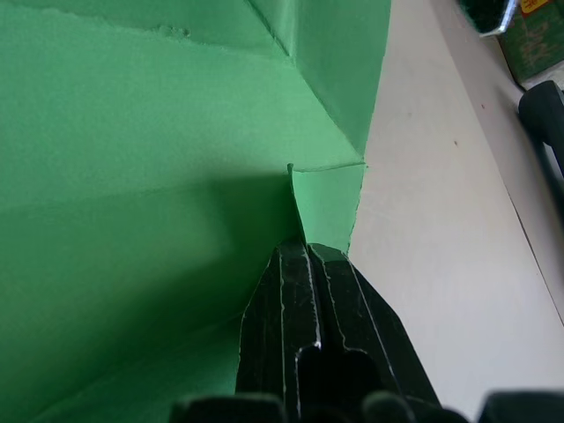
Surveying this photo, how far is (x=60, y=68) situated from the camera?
8.1cm

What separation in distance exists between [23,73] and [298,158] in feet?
0.254

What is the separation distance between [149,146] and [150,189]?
0.012m

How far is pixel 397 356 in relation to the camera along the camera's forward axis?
0.193 feet

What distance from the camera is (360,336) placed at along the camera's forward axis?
60mm

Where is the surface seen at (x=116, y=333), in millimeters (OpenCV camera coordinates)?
(-36, 26, 73)

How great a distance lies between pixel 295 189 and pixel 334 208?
1.6 centimetres

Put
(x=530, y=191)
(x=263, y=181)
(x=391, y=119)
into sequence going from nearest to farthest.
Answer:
(x=263, y=181), (x=391, y=119), (x=530, y=191)

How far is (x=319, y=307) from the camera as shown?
67 mm

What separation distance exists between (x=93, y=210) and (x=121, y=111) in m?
0.027

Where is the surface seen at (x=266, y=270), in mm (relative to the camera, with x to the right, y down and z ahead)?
(-4, 13, 76)

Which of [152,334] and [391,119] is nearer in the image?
[152,334]

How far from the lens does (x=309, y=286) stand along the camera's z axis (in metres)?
0.070

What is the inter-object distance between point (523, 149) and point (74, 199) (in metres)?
0.370

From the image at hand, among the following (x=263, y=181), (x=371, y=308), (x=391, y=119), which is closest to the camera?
(x=371, y=308)

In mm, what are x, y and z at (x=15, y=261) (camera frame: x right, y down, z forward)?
(-53, 10, 67)

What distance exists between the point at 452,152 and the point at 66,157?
0.685 ft

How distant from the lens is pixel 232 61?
0.390 feet

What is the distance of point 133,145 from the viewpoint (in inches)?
3.45

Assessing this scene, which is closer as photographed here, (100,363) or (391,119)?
(100,363)

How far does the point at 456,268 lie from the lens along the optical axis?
0.563 feet

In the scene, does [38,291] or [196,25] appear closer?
[38,291]

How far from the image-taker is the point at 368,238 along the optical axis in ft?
0.444
